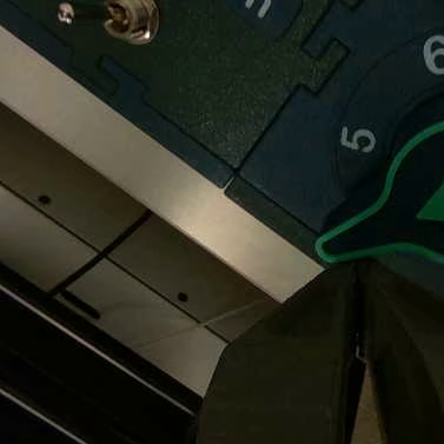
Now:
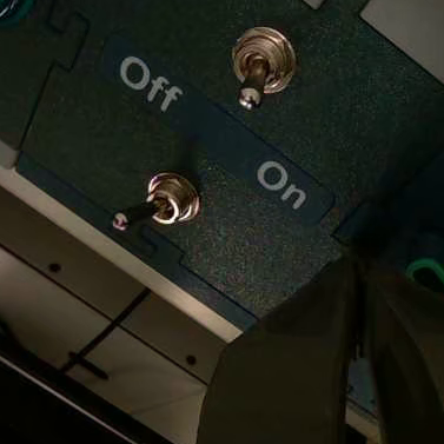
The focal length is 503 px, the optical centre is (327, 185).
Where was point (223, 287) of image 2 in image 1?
[188, 126]
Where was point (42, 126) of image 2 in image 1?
out of view
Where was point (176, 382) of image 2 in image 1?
[167, 318]
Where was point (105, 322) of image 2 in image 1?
[93, 253]
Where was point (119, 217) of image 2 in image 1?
[65, 8]
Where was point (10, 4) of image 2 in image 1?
out of view
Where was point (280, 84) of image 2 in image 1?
out of view
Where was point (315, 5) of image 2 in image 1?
out of view
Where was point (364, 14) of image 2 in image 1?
out of view
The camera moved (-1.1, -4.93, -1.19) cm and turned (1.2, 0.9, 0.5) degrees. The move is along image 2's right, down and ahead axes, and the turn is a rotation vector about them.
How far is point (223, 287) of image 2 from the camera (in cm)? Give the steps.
Match in image 1: (188, 126)
Lens distortion: small
Corrected for the turn = (188, 126) rotated by (-1.2, -0.9, -0.5) degrees = (179, 138)
Parallax in y = 138 − 287 = -149 px
Pixels from centre = 138 − 185 = -47 px
Depth = (focal length × move down − pixels from centre × move ahead) ÷ parallax = (503 × (-4.93) − (-47) × (-1.19)) ÷ (-149) = (-2479.79 − 55.93) ÷ (-149) = -2535.72 ÷ (-149) = 17.0 cm
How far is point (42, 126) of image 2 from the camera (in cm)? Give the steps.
Match in image 1: out of view, so can't triangulate
Depth by eye ≈ 15.3 cm
